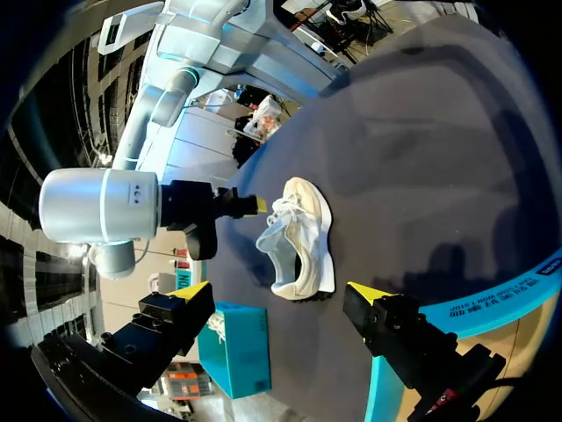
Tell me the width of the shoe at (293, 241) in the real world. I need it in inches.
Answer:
5.7
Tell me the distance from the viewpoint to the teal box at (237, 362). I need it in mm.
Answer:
390
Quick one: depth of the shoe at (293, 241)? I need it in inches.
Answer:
13.2
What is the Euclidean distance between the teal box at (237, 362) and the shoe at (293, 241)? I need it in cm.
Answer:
39.5
